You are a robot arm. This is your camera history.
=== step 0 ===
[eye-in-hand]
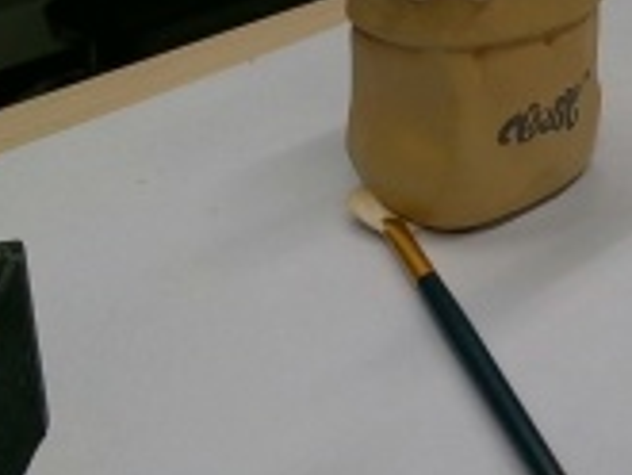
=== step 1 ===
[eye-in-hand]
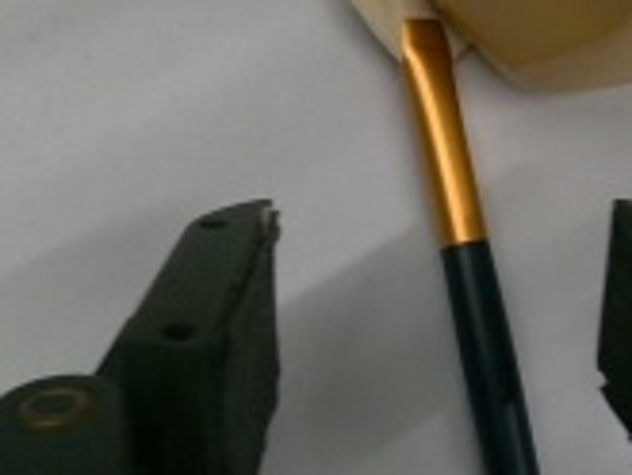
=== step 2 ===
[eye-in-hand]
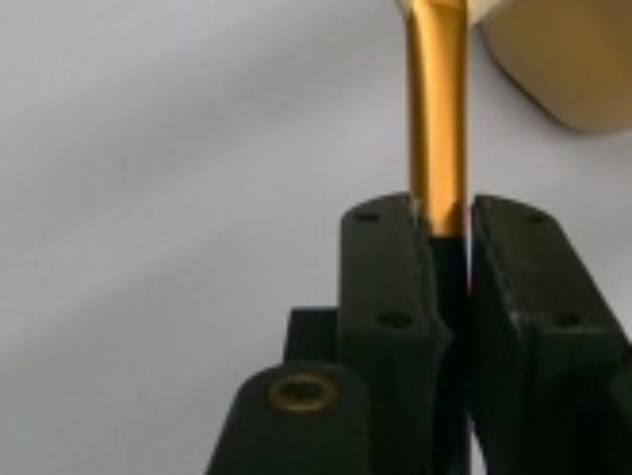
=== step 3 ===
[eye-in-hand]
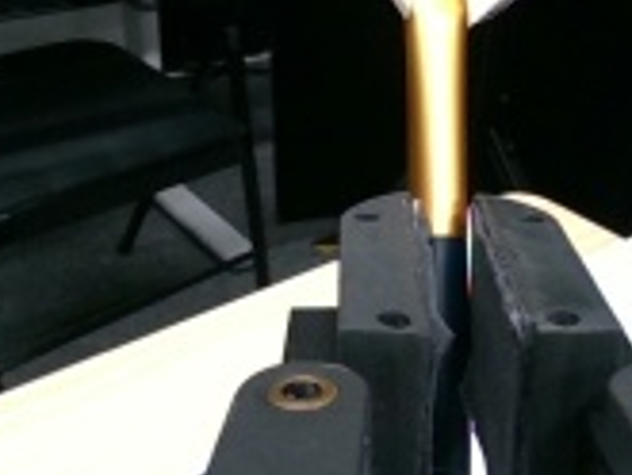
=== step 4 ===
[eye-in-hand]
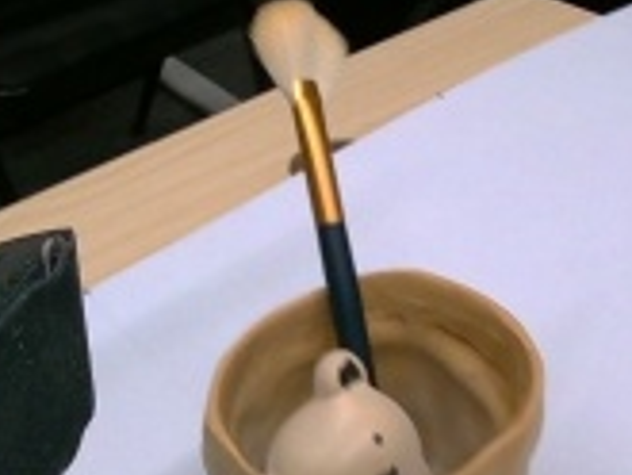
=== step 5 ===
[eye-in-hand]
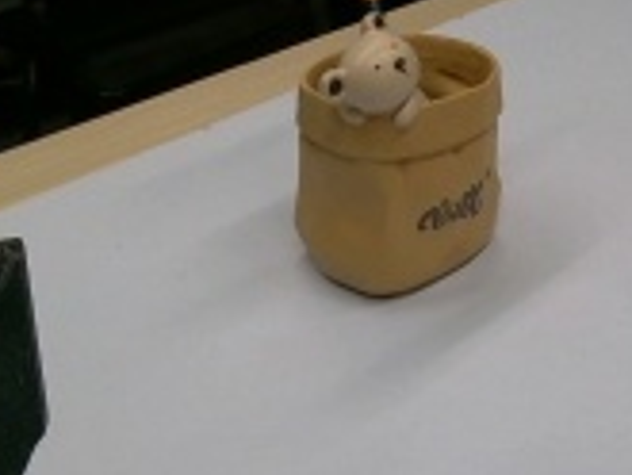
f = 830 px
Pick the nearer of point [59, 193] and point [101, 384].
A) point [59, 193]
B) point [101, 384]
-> B) point [101, 384]
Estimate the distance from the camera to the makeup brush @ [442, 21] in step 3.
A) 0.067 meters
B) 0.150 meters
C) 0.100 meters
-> C) 0.100 meters
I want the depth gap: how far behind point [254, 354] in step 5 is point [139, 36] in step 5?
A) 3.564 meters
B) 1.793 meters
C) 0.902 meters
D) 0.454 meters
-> C) 0.902 meters
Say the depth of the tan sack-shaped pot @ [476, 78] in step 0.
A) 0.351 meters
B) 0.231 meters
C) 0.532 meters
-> B) 0.231 meters
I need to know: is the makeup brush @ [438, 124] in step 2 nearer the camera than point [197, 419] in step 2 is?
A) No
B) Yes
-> B) Yes
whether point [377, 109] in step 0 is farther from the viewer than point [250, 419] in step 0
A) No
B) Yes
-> B) Yes
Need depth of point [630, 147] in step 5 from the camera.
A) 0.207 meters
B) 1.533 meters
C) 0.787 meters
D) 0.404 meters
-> D) 0.404 meters
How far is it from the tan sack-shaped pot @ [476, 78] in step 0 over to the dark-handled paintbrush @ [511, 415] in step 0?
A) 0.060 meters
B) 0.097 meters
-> B) 0.097 meters
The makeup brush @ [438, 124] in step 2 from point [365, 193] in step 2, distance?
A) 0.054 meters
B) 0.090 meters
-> B) 0.090 meters
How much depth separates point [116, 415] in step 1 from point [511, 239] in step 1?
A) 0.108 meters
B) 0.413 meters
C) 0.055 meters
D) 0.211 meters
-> C) 0.055 meters
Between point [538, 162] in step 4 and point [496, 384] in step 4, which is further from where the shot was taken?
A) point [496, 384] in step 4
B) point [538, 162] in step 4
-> B) point [538, 162] in step 4
